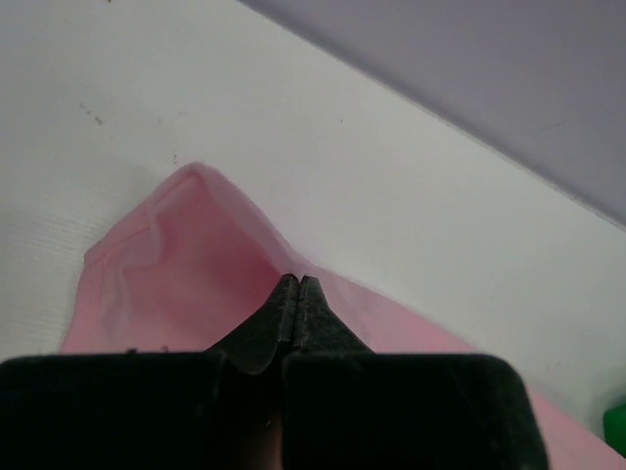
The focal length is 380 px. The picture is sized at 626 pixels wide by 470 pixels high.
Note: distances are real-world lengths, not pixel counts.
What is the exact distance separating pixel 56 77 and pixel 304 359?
286 mm

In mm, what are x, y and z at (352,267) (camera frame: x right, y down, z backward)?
(31, 23, -326)

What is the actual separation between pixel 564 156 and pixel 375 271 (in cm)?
21.9

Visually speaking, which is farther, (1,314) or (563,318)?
(563,318)

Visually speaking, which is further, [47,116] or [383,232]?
[383,232]

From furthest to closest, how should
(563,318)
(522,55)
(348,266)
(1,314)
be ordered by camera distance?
(563,318) → (348,266) → (522,55) → (1,314)

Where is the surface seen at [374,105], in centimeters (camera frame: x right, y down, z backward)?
(5.1, -11.8, -33.4)

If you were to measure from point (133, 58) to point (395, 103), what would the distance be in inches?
8.42

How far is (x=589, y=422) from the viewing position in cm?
45.3

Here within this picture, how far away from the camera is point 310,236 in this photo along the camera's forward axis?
12.24 inches

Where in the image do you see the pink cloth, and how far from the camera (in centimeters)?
(186, 264), 26.8 centimeters

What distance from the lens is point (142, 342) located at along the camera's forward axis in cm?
25.7

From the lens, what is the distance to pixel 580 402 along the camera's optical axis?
447 millimetres

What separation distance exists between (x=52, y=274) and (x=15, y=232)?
0.108ft

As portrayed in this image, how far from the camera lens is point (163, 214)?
260 mm

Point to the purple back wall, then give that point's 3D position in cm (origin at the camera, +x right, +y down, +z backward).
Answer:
(489,78), at (13.2, -12.2, -28.7)

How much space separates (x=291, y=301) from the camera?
11.2 cm

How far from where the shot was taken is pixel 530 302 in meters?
0.413

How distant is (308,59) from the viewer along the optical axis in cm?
30.9
